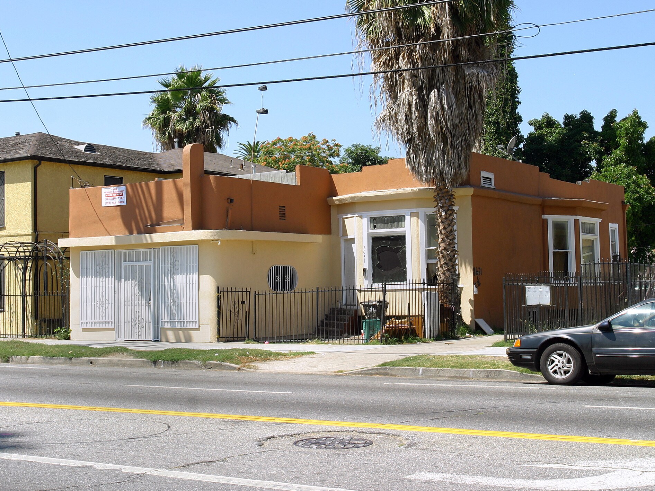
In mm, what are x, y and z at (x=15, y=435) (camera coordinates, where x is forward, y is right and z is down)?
(7795, -3323, 2026)

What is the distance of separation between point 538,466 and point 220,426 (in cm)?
368

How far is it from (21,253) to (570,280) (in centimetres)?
1749

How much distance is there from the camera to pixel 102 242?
21.6 meters

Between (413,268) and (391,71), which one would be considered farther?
(413,268)

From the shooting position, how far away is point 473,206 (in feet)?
68.6

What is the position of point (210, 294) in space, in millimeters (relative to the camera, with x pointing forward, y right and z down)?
(19927, -3201, 1336)

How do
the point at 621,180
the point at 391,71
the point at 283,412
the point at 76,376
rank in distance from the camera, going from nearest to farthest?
the point at 283,412 → the point at 76,376 → the point at 391,71 → the point at 621,180

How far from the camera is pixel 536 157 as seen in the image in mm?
37556

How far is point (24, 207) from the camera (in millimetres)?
24409

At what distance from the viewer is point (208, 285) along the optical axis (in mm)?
19943

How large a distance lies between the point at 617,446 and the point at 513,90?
32.7 m

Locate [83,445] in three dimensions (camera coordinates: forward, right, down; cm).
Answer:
(727, -242, 199)

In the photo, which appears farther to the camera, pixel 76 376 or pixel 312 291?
pixel 312 291

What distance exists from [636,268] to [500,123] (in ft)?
62.0

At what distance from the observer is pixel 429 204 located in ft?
69.1

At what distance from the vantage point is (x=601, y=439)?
7030 mm

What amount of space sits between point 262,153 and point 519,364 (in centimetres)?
4105

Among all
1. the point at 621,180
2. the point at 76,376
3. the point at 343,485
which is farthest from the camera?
the point at 621,180

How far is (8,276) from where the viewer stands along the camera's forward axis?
24883 millimetres

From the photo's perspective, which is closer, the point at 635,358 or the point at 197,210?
the point at 635,358

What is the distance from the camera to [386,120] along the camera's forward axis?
19818 millimetres

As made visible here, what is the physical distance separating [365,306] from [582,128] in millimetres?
20274
